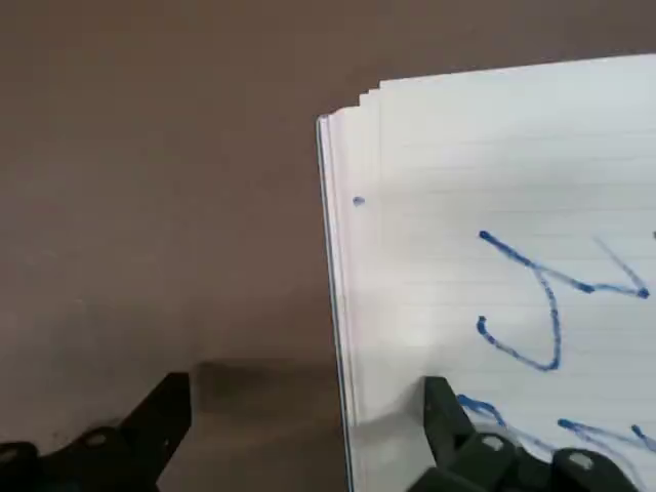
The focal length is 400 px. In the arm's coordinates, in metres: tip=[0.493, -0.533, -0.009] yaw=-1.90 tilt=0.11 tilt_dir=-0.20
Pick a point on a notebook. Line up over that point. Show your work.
Notebook: at (490, 194)
Spot straight below the gripper: (308, 380)
Gap right in the picture ≈ 0.065 m
Gap up in the picture ≈ 0.070 m
Picture right, in the arm's axes = (cos(yaw), sin(yaw)) = (cos(-1.90), sin(-1.90)) = (-0.323, -0.946)
Picture up, in the arm's axes = (-sin(yaw), cos(yaw)) = (0.946, -0.323)
Move = gap right · picture right + gap up · picture up = 0.065 · (-0.323, -0.946) + 0.070 · (0.946, -0.323) = (0.045, -0.084) m
Goal = tip + move = (0.493, -0.533) + (0.045, -0.084) = (0.538, -0.617) m
Length of the move = √(0.045² + (-0.084)²) = 0.095 m
Lined up to begin with (within 0.02 m)? 0.095 ≥ 0.02, so no
